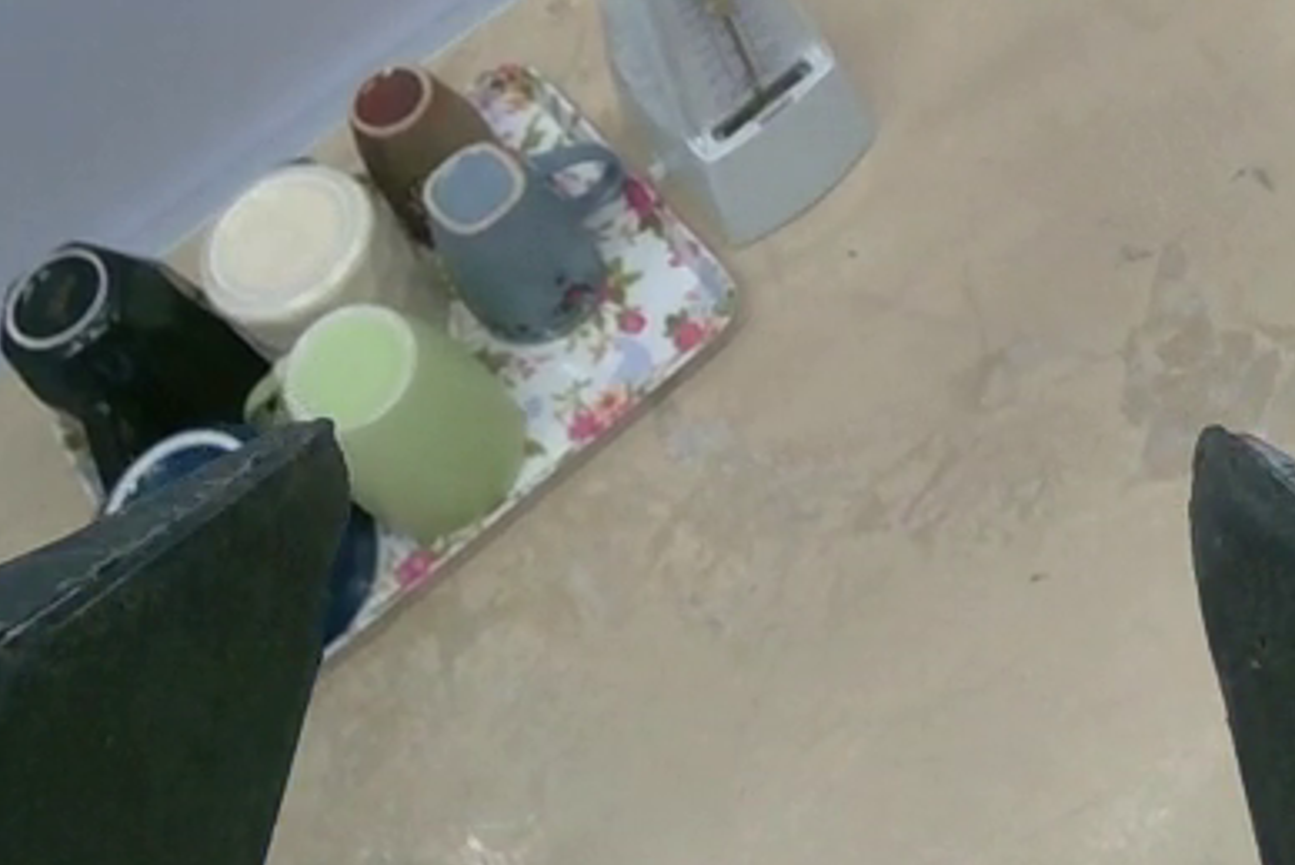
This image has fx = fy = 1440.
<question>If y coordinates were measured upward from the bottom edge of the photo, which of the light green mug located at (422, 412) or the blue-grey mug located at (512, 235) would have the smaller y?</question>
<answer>the light green mug</answer>
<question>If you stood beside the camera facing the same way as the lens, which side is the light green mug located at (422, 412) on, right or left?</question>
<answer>left</answer>
